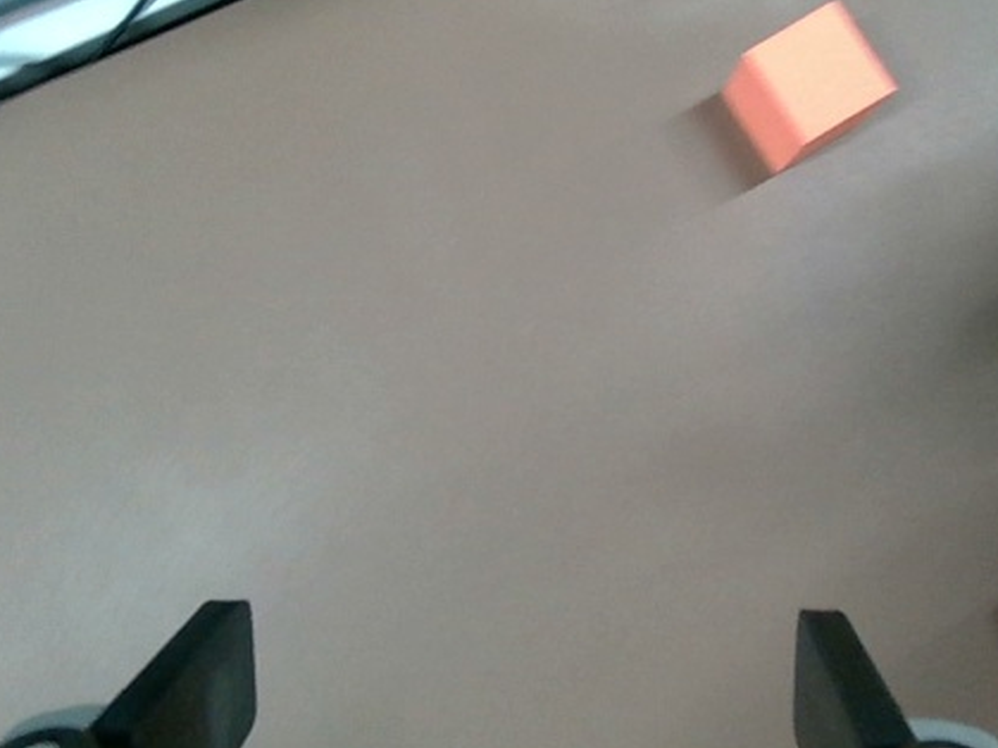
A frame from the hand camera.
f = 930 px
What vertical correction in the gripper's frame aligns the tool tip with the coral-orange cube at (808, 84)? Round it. 15 cm up.
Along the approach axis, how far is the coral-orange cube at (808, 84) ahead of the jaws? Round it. Around 34 cm.
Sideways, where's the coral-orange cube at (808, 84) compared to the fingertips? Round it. 13 cm right.
